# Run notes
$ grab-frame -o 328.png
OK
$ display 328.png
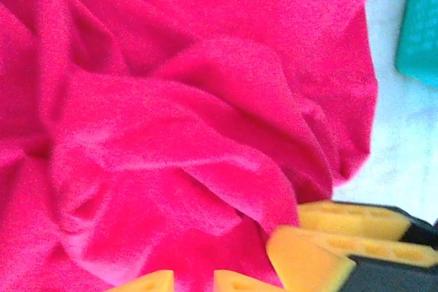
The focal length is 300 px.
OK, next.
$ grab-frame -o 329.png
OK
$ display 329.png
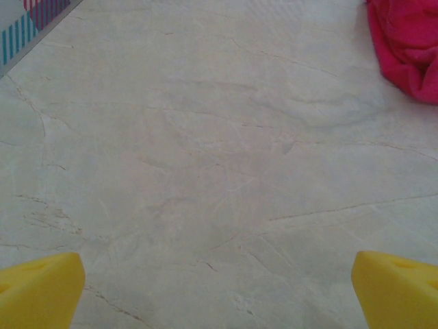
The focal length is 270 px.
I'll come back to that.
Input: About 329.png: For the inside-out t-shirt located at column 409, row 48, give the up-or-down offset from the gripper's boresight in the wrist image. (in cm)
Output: Up: 6.4 centimetres.
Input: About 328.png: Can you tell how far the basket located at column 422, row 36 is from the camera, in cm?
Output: Roughly 28.7 centimetres.
